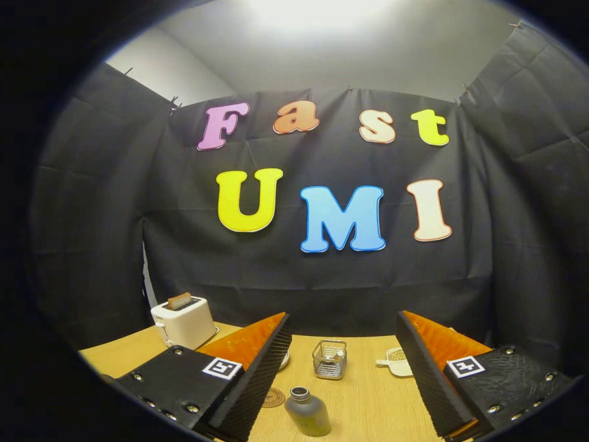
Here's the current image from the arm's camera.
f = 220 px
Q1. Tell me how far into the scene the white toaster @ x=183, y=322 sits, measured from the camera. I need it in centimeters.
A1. The depth is 52.2 cm.

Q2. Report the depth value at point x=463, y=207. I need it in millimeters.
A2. 712 mm or so.

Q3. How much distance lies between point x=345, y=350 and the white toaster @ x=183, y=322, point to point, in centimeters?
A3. I'd say 47.4 cm.

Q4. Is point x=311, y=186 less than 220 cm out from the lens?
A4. yep

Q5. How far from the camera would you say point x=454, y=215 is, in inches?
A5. 28.4 in.

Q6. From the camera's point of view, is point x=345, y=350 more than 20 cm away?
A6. yep

